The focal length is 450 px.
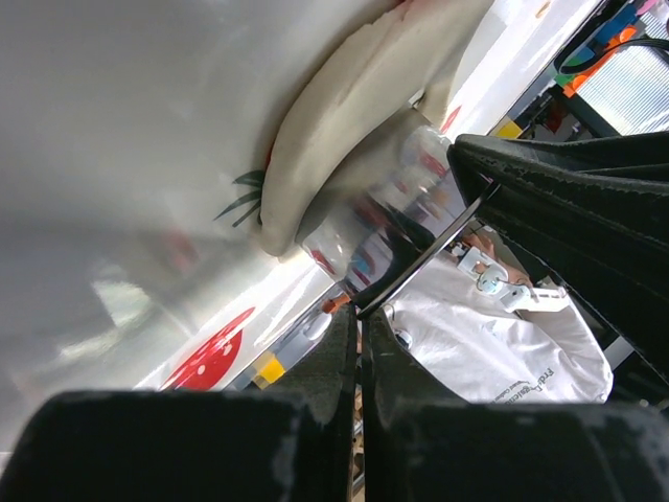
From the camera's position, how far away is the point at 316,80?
0.070 m

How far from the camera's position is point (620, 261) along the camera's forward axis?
0.289 feet

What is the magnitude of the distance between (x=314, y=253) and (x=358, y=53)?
0.072 meters

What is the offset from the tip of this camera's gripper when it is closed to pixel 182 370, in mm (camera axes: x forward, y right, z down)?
(23, -64, 26)

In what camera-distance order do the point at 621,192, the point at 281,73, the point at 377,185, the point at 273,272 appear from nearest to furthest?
the point at 281,73, the point at 621,192, the point at 377,185, the point at 273,272

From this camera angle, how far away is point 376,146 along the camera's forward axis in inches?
4.70

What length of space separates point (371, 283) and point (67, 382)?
0.071 meters

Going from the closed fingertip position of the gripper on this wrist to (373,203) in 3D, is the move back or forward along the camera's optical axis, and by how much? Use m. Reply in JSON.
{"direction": "back", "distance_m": 0.032}

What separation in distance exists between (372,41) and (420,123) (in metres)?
0.058

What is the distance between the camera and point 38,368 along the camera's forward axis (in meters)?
0.078

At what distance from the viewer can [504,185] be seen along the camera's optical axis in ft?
0.362

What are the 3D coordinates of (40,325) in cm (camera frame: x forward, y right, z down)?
(6.7, -4.2, 1.1)

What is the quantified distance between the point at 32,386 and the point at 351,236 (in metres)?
0.074

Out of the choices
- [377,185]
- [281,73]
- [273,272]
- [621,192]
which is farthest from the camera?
[273,272]

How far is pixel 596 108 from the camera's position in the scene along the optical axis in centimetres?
376.1

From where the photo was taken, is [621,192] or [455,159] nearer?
[621,192]

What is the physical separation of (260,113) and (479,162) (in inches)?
2.65

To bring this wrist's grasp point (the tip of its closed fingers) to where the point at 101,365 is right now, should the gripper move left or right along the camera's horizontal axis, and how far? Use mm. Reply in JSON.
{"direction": "left", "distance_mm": 58}

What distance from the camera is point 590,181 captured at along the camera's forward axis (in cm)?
9.0

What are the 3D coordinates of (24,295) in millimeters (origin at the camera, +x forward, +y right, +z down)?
(58, -38, 5)

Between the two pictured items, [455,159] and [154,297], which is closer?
[154,297]

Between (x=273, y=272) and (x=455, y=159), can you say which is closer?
(x=455, y=159)

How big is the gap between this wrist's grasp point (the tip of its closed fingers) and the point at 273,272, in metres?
0.037

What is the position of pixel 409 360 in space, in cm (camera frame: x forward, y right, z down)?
(9.5, 1.6, 2.3)

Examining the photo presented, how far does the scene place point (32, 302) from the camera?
0.061 meters

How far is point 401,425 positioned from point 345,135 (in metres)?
0.065

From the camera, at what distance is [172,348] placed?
139 mm
